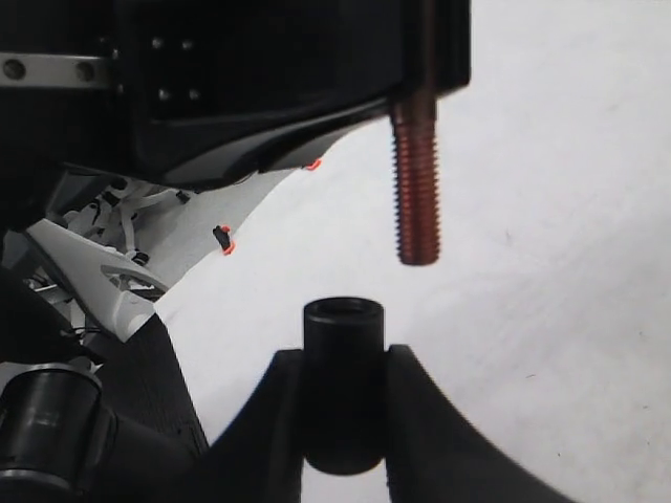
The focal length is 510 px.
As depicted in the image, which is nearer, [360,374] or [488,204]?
[360,374]

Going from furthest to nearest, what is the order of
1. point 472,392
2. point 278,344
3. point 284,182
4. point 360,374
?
point 284,182 → point 278,344 → point 472,392 → point 360,374

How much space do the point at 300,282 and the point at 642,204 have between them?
313mm

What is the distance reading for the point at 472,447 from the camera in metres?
0.076

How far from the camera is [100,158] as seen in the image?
144 mm

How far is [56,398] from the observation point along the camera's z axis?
32.6cm

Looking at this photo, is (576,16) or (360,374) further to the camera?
(576,16)

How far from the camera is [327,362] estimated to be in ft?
0.342

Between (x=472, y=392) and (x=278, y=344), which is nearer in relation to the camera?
(x=472, y=392)

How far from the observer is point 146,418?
0.523 meters

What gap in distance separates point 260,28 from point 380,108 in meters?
0.034

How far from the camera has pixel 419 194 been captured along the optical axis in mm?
101

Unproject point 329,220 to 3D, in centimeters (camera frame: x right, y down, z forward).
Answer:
(-1.1, -1.0, 57.2)

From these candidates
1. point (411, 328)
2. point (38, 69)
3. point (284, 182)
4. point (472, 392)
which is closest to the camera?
point (38, 69)

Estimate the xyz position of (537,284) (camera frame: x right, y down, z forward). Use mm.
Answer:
(146, 41, 383)

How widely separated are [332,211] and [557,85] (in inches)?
10.24

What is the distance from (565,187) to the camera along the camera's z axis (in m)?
0.423

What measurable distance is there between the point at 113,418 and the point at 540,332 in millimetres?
304

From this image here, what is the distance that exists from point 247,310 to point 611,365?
35.4cm

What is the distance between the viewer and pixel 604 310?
344mm

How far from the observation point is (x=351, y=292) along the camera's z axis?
48.4 centimetres

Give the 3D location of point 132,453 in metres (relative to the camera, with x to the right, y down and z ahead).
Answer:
(-0.149, 0.161, 0.373)
